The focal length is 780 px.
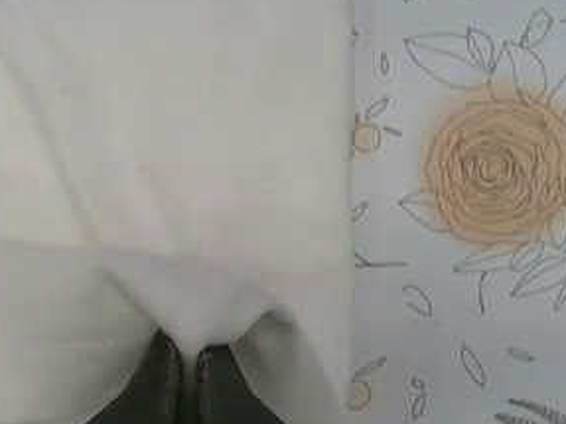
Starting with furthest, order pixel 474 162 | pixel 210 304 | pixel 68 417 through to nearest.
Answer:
pixel 474 162
pixel 68 417
pixel 210 304

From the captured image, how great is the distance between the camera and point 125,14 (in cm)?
23.4

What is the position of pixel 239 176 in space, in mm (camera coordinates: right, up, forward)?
(-13, 10, 233)

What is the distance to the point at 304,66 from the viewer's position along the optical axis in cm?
23.0

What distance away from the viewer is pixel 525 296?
228 mm

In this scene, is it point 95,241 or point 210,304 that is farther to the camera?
point 95,241

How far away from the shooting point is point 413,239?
0.754 feet

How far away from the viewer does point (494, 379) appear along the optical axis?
22.9 centimetres

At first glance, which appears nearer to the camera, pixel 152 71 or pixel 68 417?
pixel 68 417

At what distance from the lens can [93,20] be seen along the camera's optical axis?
0.23 m

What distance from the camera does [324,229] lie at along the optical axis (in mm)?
231

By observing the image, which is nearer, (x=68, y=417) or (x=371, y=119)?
(x=68, y=417)

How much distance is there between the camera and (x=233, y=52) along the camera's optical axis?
0.761 ft

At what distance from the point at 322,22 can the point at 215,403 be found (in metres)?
0.15

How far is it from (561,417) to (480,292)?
0.139 feet

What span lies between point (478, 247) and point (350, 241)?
0.119 ft

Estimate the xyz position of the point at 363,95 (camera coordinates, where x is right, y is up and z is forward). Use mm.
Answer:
(23, 33, 229)

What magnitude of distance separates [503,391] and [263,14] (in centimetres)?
13.0

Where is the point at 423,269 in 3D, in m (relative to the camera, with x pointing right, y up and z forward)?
(0.040, -0.017, 0.230)

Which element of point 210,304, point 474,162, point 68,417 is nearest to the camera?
point 210,304

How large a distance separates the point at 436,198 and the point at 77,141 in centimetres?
10.9

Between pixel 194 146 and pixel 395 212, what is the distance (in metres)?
0.06

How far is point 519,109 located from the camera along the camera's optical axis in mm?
226
